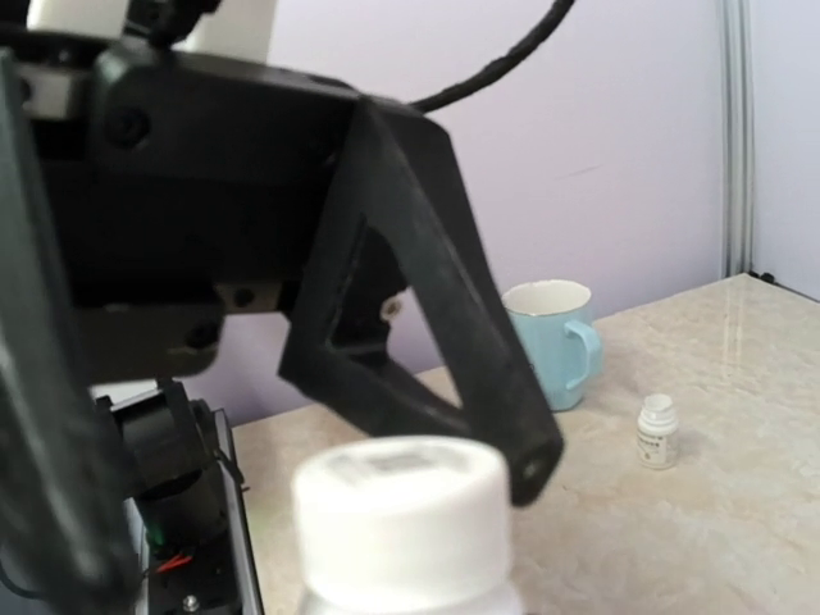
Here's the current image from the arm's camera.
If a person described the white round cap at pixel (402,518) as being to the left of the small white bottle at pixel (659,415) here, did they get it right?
yes
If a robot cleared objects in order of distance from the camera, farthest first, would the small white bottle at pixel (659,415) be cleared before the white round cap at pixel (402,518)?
yes
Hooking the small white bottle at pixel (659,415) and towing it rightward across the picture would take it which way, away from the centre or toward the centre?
away from the centre
